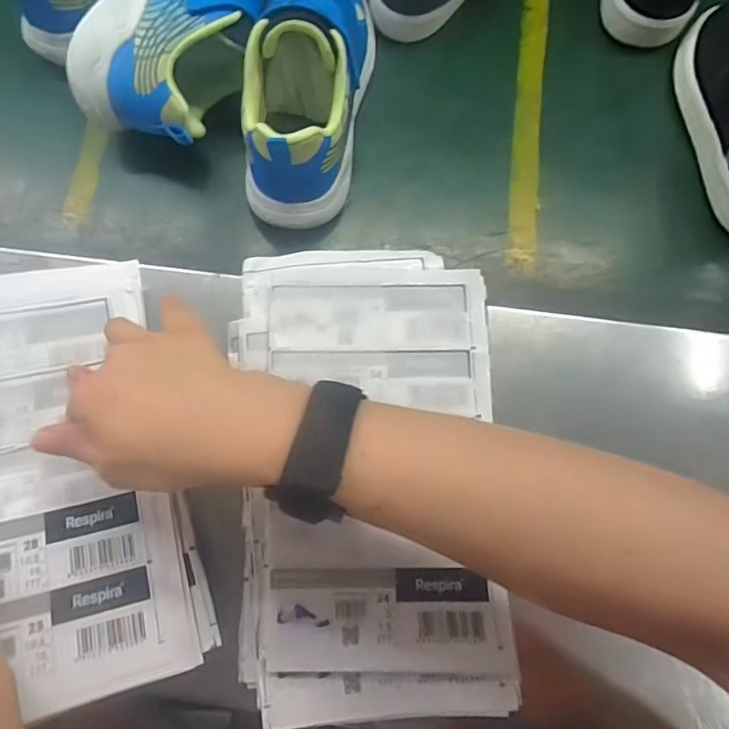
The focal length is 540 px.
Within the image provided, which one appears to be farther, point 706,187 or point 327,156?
point 706,187

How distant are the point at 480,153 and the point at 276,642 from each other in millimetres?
377

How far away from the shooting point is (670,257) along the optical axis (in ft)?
1.380

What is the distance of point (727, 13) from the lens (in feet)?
1.401

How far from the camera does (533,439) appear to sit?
238mm

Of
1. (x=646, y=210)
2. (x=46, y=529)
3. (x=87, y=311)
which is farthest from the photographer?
(x=646, y=210)

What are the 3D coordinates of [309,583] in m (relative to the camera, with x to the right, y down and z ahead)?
(-0.034, 0.126, 0.325)

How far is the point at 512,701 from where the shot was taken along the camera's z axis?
323 mm

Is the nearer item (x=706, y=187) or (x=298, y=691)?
(x=298, y=691)

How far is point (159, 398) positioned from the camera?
0.812ft

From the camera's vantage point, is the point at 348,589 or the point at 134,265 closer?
the point at 348,589

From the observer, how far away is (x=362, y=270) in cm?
36.5

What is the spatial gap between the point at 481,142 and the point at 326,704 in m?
0.405

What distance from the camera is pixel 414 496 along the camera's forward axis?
0.740 ft

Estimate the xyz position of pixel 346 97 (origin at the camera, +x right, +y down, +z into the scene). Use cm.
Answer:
(-1.3, -18.2, 35.2)

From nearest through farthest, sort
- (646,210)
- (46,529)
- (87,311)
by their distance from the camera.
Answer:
(46,529) → (87,311) → (646,210)

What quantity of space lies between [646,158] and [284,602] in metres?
0.398

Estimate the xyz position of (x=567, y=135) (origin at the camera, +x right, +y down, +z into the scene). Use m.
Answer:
(0.161, -0.185, 0.439)

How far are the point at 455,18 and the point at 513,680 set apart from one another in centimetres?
48.8

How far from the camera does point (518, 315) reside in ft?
1.266

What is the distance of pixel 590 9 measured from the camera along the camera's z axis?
0.466 m

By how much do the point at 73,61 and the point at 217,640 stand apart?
38.9cm

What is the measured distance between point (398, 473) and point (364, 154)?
0.295 metres
